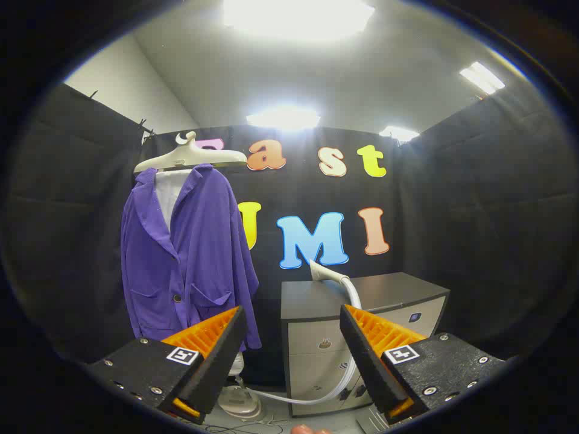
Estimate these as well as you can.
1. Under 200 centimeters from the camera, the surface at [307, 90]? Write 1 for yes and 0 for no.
0
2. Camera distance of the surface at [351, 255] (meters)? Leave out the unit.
1.007
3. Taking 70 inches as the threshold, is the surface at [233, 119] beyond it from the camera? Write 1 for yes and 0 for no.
1
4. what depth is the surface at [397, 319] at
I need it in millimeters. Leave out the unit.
403
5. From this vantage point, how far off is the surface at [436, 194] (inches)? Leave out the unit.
34.1
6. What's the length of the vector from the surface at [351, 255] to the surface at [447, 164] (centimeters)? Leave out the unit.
81.1
